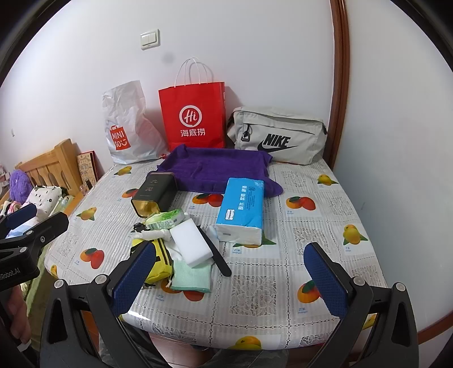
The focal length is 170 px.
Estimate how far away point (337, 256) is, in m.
0.300
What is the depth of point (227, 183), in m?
0.459
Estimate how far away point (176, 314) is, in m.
0.228
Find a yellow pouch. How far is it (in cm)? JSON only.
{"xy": [162, 269], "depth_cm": 26.2}
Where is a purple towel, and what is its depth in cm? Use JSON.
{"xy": [202, 170], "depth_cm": 56.7}
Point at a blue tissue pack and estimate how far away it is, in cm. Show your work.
Position in the image: (239, 219)
Edges: (220, 209), (262, 212)
Size in pixels = √((262 − 220)² + (212 − 209)²) = 42 px
True size ≈ 8.4 cm
Depth = focal length × true size / size in pixels = 170 × 8.4 / 42 = 34.0 cm
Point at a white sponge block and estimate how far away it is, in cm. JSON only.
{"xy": [194, 249], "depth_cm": 28.8}
